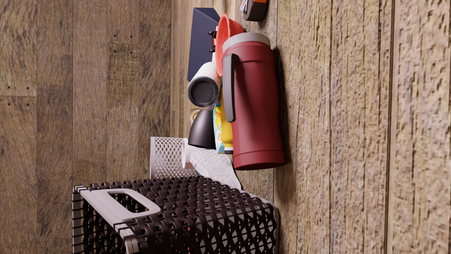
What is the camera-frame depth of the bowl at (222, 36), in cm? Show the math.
Edge pixels: (241, 26), (217, 73)
Physical span across the view ≈ 11.4 cm
Span in the image = √((241 − 217)² + (73 − 26)²) = 53 px
Focal length ≈ 320 px
Distance = focal length × physical span / span in the image = 320 × 11.4 / 53 = 68.8 cm
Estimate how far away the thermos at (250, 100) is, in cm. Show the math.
Edge pixels: (243, 32), (259, 169)
Physical span across the view ≈ 20.7 cm
Span in the image = √((259 − 243)² + (169 − 32)²) = 138 px
Distance = focal length × physical span / span in the image = 320 × 20.7 / 138 = 48.0 cm
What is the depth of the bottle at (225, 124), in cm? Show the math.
Edge pixels: (222, 91), (225, 154)
Physical span across the view ≈ 13.5 cm
Span in the image = √((225 − 222)² + (154 − 91)²) = 63 px
Distance = focal length × physical span / span in the image = 320 × 13.5 / 63 = 68.6 cm
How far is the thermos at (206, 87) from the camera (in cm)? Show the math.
Edge pixels: (205, 63), (205, 107)
Physical span across the view ≈ 10.3 cm
Span in the image = 107 − 63 = 44 px
Distance = focal length × physical span / span in the image = 320 × 10.3 / 44 = 74.9 cm
